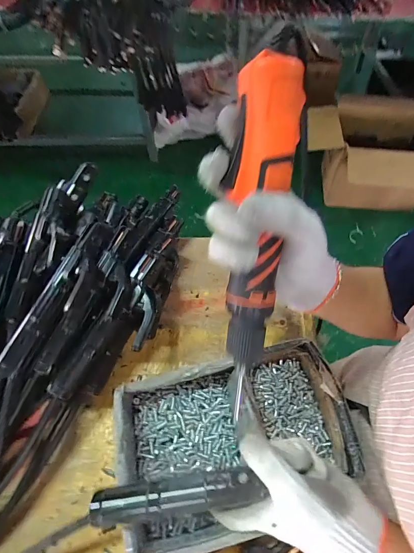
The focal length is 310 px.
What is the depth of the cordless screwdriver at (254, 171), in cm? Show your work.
Edges: (292, 25), (234, 410)
True size parallel to the image plane ≈ 30.4 cm
Apparent size = √((292 - 234)² + (410 - 25)²) = 389 px
Depth = focal length · true size / apparent size = 310 · 30.4 / 389 = 24.2 cm
